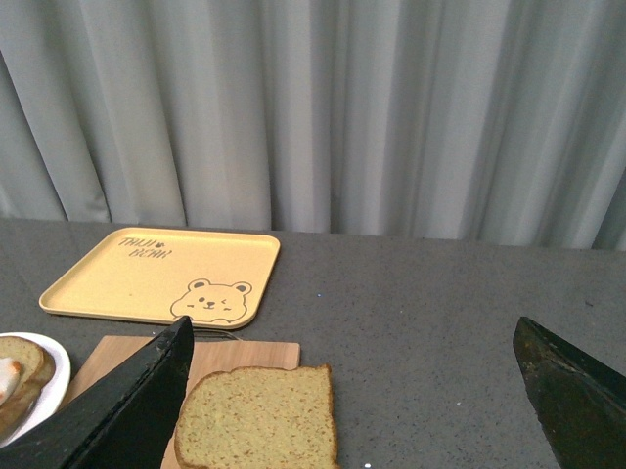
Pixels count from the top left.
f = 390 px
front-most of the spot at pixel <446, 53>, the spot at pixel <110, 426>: the spot at pixel <110, 426>
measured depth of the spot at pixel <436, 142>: 26 inches
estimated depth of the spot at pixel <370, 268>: 24 inches
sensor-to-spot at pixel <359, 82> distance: 24 inches
